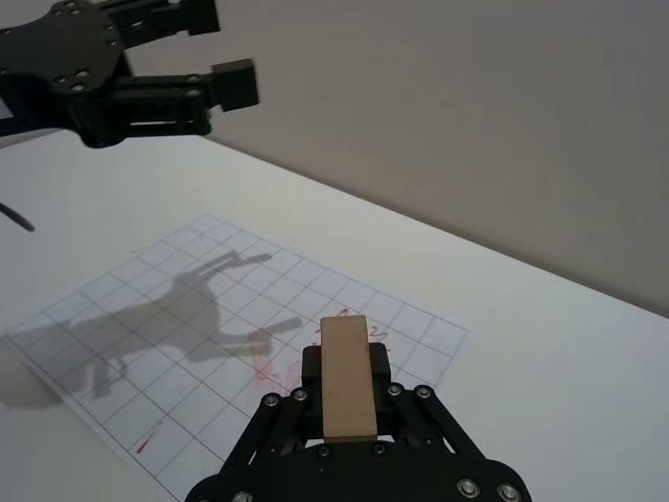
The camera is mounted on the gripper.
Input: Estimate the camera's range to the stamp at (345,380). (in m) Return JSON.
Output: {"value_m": 0.143}
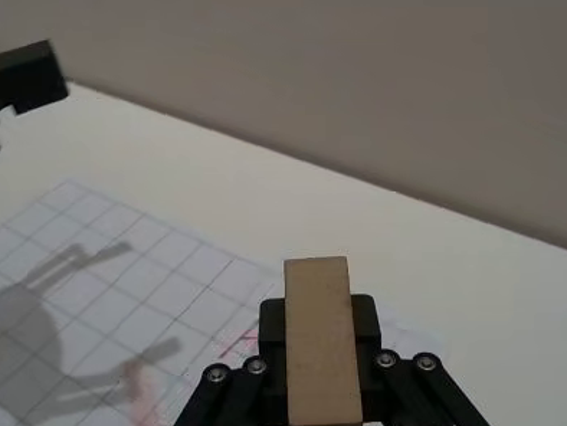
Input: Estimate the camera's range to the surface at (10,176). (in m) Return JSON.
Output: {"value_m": 0.441}
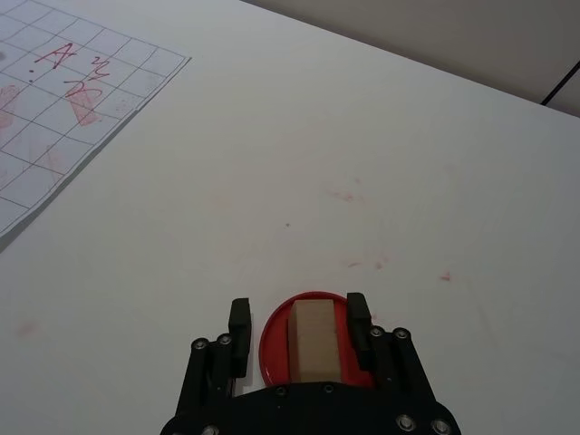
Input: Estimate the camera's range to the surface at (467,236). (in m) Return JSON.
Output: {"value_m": 0.252}
